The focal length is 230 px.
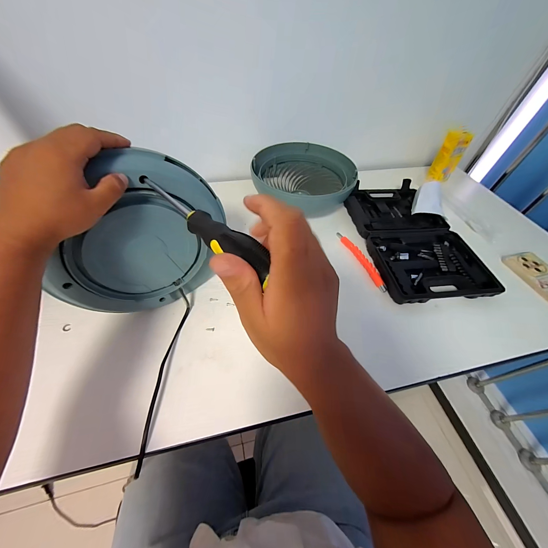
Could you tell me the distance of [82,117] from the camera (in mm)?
613

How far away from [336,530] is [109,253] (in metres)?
0.498

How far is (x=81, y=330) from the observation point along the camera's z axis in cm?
38.6

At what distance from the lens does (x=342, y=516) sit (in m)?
0.373

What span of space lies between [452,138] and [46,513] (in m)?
1.643

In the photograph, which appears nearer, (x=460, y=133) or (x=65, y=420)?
(x=65, y=420)

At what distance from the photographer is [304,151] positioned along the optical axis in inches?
25.71

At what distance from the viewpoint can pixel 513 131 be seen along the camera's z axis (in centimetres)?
79.5

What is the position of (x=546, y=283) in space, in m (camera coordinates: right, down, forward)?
(0.550, 0.020, 0.474)

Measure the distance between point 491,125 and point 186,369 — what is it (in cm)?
112.1

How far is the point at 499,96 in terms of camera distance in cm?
72.1

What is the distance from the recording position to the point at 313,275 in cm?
14.2

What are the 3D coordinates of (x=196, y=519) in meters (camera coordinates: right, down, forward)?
(-0.123, 0.389, 0.371)

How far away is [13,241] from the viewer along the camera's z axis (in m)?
0.185

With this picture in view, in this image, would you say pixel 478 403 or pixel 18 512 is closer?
pixel 18 512

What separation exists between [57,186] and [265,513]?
52.9 centimetres

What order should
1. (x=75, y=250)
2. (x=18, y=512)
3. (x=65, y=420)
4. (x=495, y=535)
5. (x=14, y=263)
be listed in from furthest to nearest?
(x=495, y=535), (x=18, y=512), (x=65, y=420), (x=75, y=250), (x=14, y=263)

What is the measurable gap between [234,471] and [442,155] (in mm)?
973

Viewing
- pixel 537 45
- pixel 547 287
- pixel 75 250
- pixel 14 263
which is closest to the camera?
pixel 14 263

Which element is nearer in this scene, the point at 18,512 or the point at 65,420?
the point at 65,420

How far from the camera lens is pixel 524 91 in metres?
0.681

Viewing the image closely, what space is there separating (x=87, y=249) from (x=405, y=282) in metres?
0.503

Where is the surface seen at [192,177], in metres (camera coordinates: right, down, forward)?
(-0.107, -0.126, 0.307)
